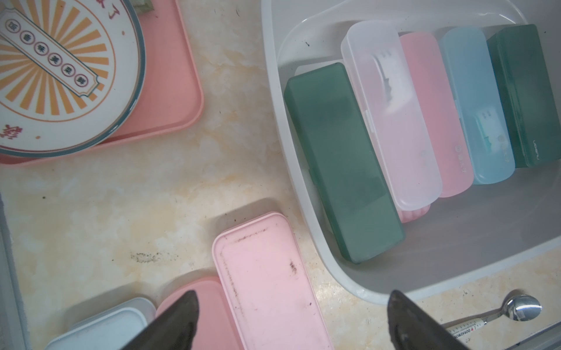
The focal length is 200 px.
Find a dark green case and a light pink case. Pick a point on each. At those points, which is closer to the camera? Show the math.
Dark green case: pixel (345, 171), depth: about 20.6 cm
Light pink case: pixel (419, 44), depth: about 25.6 cm
Depths: 20.6 < 25.6
Closer to the camera: dark green case
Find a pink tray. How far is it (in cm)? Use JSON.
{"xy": [168, 108], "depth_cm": 23.2}
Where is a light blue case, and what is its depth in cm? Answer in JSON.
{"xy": [464, 50], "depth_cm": 26.3}
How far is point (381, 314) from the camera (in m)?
0.262
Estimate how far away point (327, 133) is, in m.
0.206
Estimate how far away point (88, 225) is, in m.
0.214
